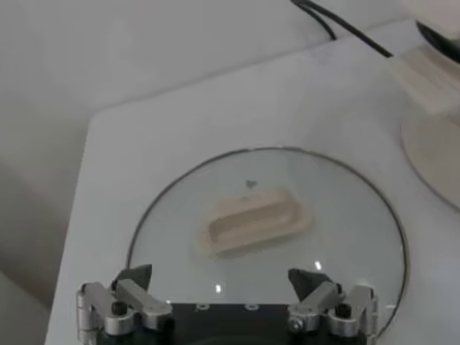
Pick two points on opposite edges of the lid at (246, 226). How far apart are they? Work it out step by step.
Actual span ~ 27.4 cm
Edge pixels: (146, 212), (406, 249)
Span in the image = sqrt((406 - 146)**2 + (249 - 212)**2) = 263 px
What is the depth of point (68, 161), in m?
0.651
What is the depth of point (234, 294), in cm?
31.6
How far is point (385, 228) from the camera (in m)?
0.318
